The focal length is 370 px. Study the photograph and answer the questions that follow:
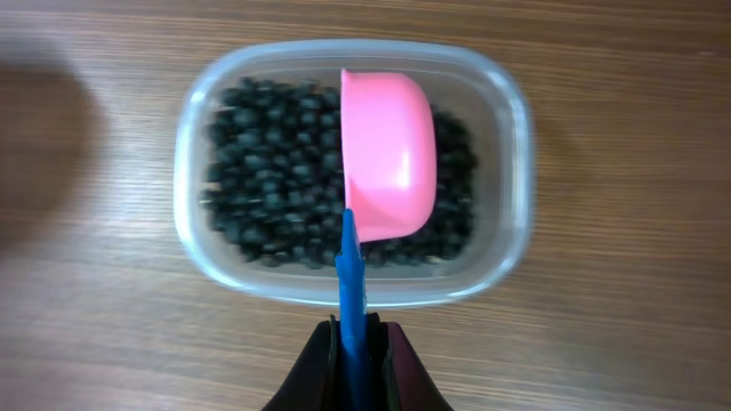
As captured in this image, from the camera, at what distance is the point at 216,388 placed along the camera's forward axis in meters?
0.232

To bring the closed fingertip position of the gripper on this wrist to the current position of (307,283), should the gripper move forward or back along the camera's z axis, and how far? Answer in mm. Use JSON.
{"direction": "forward", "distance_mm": 71}

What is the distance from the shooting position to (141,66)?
0.815ft

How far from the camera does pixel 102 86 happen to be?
0.814 feet

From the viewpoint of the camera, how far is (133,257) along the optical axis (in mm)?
239

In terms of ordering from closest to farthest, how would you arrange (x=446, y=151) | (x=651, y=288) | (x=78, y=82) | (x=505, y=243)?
(x=505, y=243)
(x=446, y=151)
(x=651, y=288)
(x=78, y=82)

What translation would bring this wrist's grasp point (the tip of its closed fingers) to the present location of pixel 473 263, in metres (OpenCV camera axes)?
(0.053, -0.007, 0.079)

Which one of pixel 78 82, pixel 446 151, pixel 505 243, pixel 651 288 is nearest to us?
pixel 505 243

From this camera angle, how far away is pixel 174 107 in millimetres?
246

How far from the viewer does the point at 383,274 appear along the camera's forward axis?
0.196 meters

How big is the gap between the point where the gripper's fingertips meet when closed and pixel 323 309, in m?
0.144

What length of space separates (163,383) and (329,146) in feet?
0.608

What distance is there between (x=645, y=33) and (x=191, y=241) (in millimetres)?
301

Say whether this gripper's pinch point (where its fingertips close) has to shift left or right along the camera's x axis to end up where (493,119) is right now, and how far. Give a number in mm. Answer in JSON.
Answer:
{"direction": "right", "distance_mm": 65}

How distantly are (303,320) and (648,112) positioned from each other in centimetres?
25.8

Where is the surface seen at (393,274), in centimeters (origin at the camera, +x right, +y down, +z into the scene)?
(1.7, 3.7, 19.7)

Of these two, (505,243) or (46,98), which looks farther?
(46,98)

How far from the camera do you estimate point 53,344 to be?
0.237m

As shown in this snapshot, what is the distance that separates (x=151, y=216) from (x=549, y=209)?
25.7 centimetres

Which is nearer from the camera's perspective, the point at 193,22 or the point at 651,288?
the point at 651,288

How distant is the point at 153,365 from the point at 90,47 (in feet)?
0.714

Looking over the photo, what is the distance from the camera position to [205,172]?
17.3 cm

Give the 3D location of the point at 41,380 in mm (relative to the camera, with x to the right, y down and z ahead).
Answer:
(-205, 113, 235)

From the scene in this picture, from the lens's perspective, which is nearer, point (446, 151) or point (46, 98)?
point (446, 151)

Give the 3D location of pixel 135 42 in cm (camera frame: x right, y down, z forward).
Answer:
(-15.4, -11.0, 25.0)

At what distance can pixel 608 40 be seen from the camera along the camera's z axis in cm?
24.0

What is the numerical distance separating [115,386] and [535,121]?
318 millimetres
